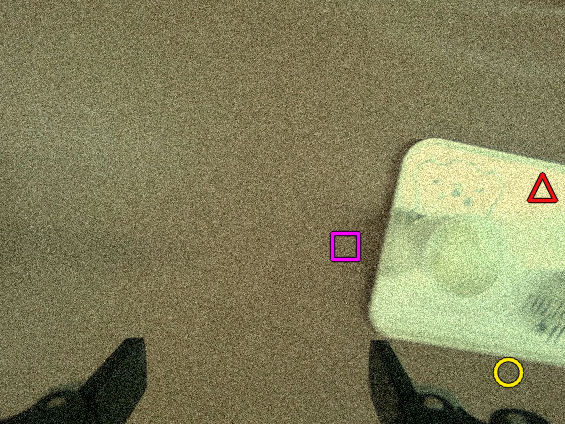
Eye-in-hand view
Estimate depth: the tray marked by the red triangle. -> 41.7 centimeters
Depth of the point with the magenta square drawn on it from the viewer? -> 41.4 centimeters
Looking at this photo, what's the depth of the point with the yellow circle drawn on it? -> 43.9 centimeters
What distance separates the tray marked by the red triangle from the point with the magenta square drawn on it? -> 22.9 centimeters
